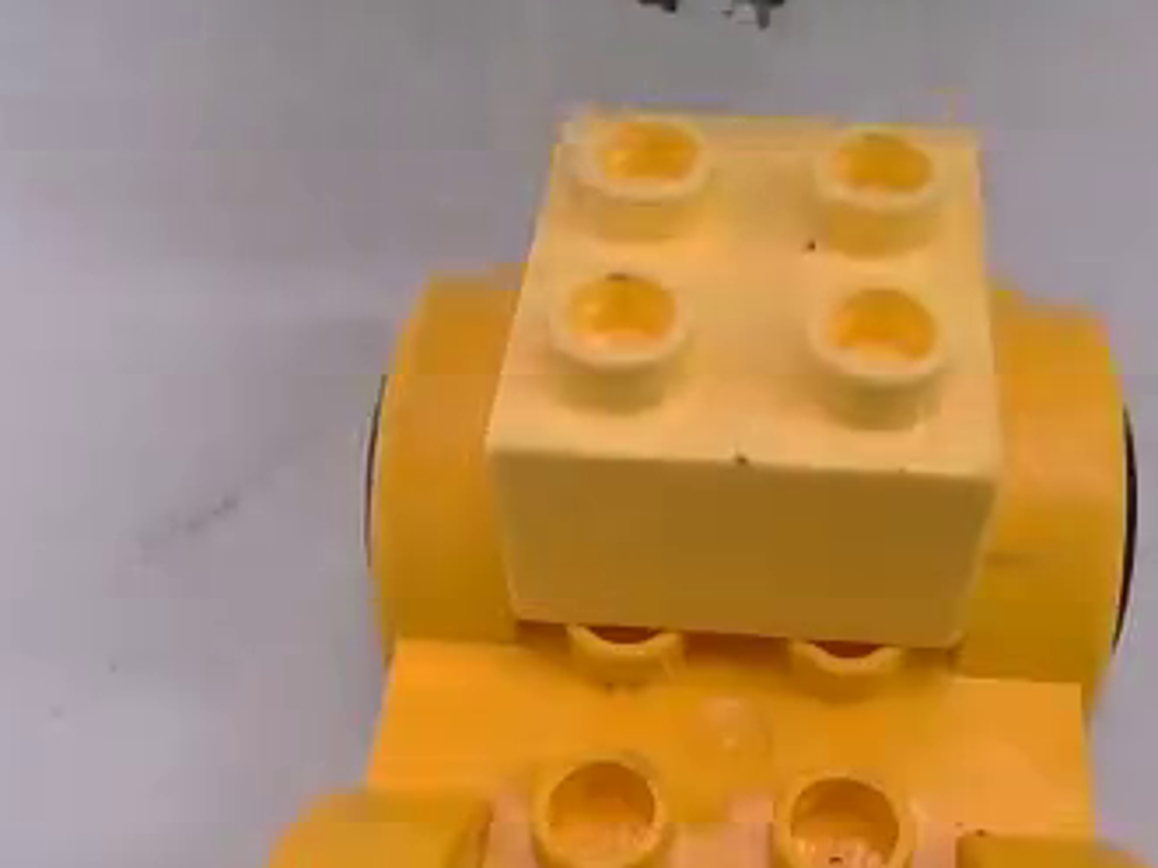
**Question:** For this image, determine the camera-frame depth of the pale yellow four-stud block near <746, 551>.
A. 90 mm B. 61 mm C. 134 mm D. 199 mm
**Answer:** A

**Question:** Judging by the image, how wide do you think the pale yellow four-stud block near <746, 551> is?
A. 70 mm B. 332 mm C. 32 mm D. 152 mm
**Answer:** C

